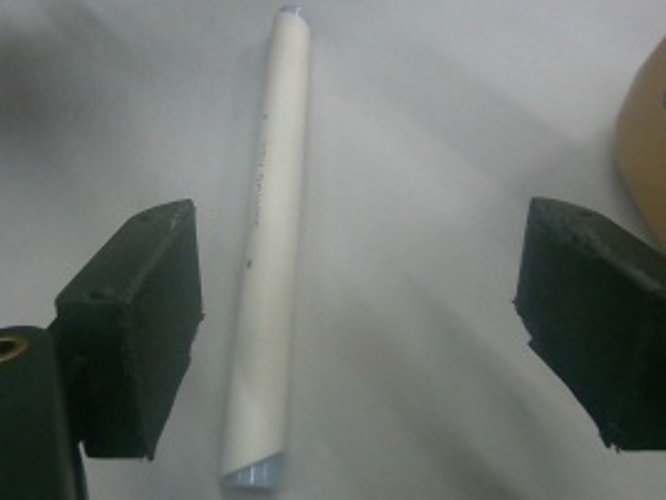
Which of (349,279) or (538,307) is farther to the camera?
(349,279)

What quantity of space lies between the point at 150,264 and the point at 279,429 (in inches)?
1.89

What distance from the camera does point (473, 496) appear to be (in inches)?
4.23

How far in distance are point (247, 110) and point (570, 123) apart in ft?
0.316

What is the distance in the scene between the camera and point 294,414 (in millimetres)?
117

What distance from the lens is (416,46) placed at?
0.587 ft

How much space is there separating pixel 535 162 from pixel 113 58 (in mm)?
141

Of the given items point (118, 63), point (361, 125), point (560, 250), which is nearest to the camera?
point (560, 250)

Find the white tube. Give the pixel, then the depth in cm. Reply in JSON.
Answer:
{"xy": [274, 242], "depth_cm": 13.0}

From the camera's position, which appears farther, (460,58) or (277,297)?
(460,58)

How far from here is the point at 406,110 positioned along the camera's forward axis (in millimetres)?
163

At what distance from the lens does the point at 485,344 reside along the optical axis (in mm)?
124

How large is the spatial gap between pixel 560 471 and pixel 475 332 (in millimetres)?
33

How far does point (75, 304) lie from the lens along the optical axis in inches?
2.67

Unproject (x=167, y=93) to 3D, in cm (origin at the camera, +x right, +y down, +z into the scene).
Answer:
(-5.3, -5.0, 17.2)

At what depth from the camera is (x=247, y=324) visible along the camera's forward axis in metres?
0.118

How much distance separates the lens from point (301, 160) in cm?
14.7

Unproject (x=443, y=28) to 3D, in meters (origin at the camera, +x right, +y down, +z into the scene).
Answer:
(0.038, -0.075, 0.183)
